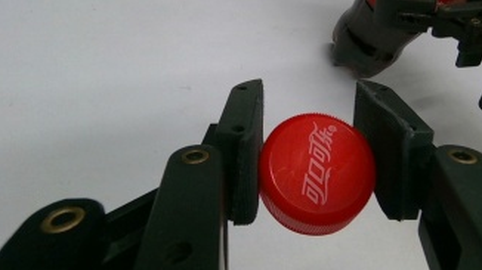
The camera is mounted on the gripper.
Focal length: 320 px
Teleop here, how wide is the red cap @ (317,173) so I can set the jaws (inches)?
around 1.2 inches
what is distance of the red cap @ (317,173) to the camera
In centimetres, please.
around 8.4 centimetres
